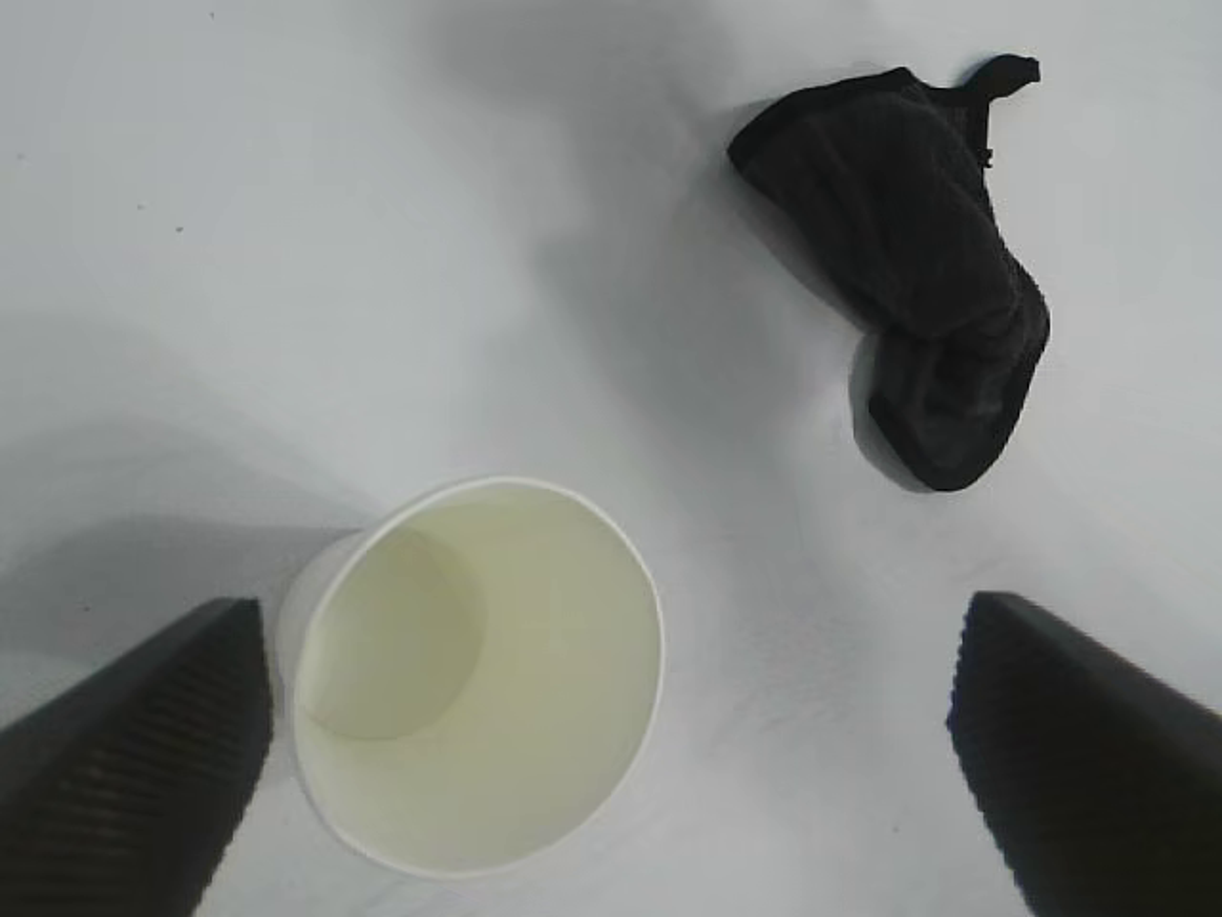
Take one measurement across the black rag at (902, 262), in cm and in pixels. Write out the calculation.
True size ≈ 13.6 cm
Opposite edges: (880, 75), (930, 486)
Size in pixels = √((930 − 880)² + (486 − 75)²) = 414 px
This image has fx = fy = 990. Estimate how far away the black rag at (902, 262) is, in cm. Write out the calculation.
Distance from the camera = focal length × true size ÷ size in pixels = 990 × 13.6 ÷ 414 = 32.5 cm
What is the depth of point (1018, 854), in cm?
11.0
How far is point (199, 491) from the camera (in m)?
0.22
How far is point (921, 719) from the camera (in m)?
0.32
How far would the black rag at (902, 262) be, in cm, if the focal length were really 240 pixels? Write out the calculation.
Distance from the camera = focal length × true size ÷ size in pixels = 240 × 13.6 ÷ 414 = 7.9 cm
